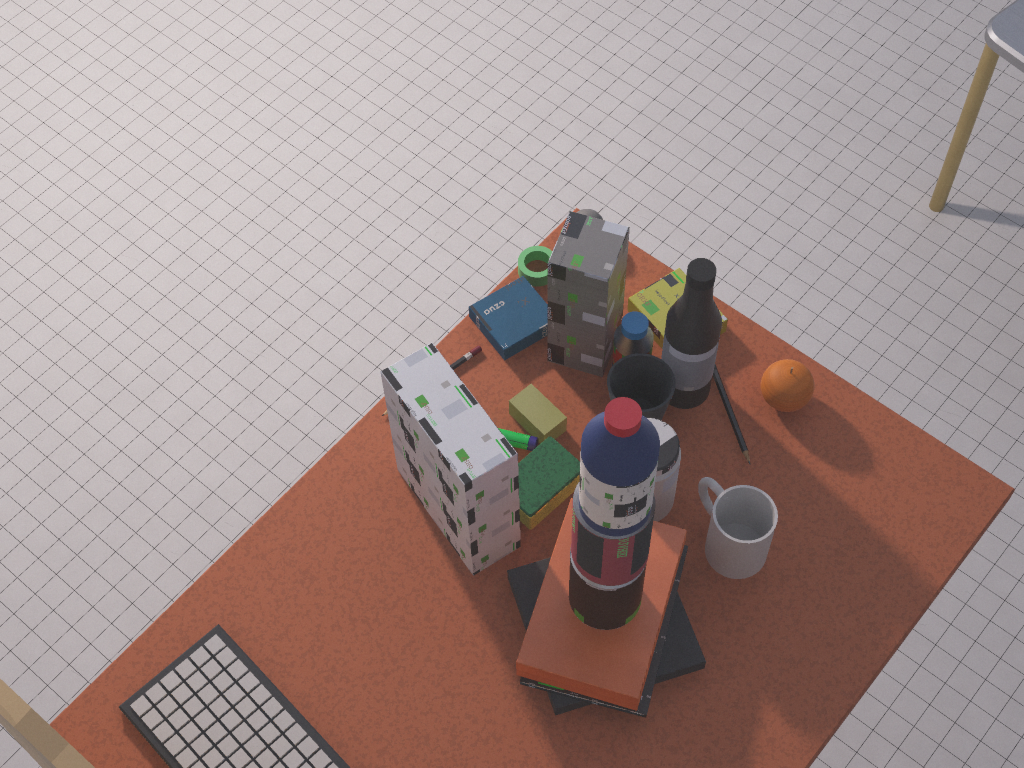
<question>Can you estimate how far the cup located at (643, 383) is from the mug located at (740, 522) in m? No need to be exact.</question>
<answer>0.2 metres.</answer>
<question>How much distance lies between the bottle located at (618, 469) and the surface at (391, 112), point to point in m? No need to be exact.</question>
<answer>1.9 metres.</answer>
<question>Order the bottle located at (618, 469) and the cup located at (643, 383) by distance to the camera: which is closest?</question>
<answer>The bottle.</answer>
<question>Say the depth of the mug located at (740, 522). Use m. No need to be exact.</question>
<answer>1.6 metres.</answer>
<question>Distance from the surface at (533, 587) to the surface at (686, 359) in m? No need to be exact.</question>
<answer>0.3 metres.</answer>
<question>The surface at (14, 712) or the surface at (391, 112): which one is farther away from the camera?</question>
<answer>The surface at (391, 112).</answer>
